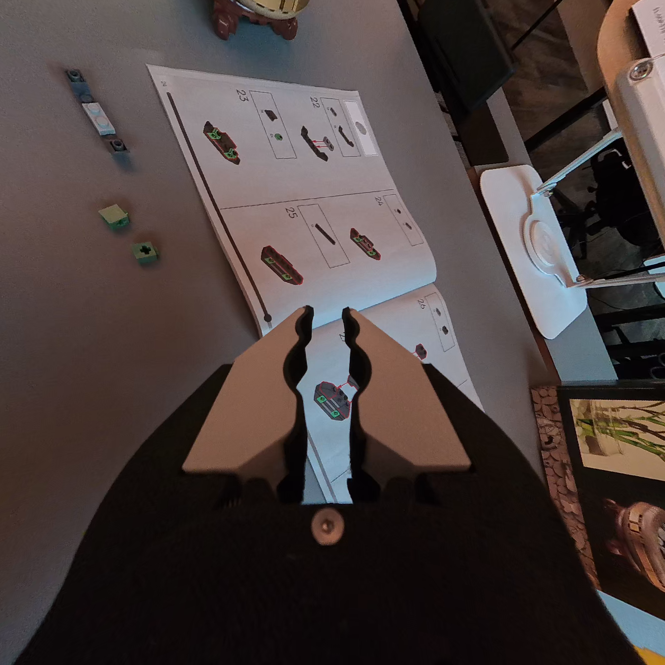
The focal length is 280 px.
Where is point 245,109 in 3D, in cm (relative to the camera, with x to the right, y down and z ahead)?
(-6.4, -16.3, 20.5)

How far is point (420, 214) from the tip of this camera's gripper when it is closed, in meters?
0.18

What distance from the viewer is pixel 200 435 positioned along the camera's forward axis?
0.07 metres

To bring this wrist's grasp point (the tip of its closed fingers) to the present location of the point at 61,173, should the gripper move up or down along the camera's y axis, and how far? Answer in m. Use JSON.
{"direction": "up", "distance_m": 0.071}

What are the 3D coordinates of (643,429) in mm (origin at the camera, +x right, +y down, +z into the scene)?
(264, 82, 237)

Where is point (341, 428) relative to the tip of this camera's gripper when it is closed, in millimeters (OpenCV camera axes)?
(8, 81, 43)

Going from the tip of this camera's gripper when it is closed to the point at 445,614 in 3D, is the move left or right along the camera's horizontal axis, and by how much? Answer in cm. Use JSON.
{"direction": "right", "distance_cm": 1.8}

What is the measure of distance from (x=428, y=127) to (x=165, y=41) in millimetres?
253

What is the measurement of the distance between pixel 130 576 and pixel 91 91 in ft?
0.78

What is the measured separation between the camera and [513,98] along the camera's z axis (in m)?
2.13

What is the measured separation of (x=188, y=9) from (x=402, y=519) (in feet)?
1.06

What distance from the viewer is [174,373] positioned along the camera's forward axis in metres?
0.15

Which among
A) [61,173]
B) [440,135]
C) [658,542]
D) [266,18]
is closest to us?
[61,173]

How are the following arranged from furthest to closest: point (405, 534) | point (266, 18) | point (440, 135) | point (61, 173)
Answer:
1. point (440, 135)
2. point (266, 18)
3. point (61, 173)
4. point (405, 534)

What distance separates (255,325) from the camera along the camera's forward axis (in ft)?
0.59

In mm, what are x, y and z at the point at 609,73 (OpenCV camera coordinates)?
(229, -214, 231)

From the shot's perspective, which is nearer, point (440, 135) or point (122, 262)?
point (122, 262)

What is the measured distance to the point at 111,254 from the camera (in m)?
0.15

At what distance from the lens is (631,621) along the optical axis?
322 millimetres

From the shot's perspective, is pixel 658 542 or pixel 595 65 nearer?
pixel 658 542

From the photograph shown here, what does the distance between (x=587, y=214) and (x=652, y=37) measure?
2124mm

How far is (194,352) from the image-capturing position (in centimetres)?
16.2

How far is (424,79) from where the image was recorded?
32.2 centimetres

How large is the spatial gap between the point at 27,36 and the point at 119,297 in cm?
14.9

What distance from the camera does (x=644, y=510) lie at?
0.24 meters

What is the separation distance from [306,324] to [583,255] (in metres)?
2.67

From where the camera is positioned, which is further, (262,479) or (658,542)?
(658,542)
